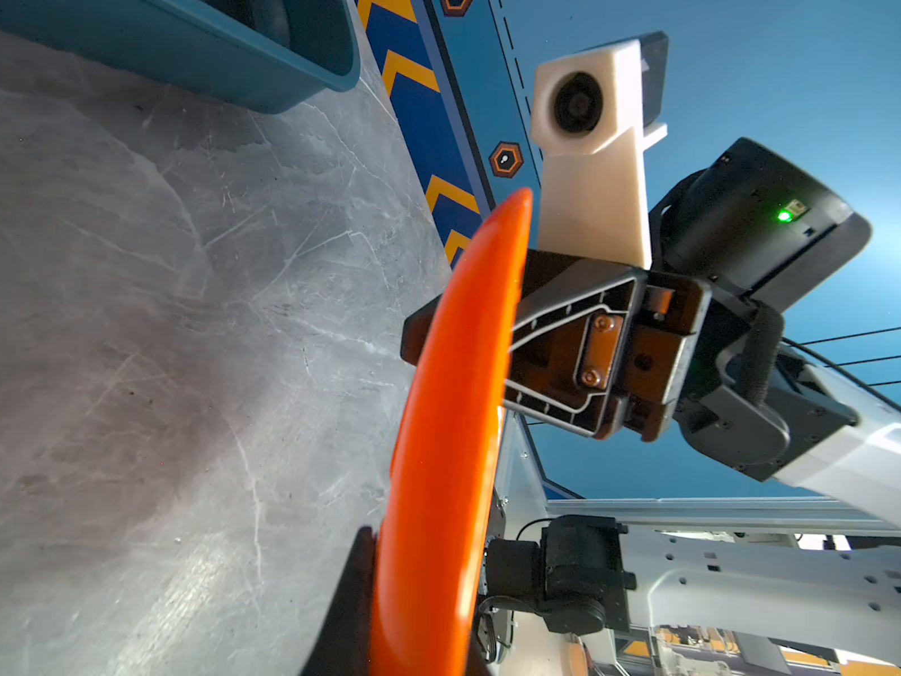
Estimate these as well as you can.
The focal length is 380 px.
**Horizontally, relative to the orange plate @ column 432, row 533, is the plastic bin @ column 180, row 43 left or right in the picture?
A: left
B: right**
A

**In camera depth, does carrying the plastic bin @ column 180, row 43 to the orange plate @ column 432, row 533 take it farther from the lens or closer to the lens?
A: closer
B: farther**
A

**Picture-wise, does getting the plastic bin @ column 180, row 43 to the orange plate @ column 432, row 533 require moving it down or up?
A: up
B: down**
B

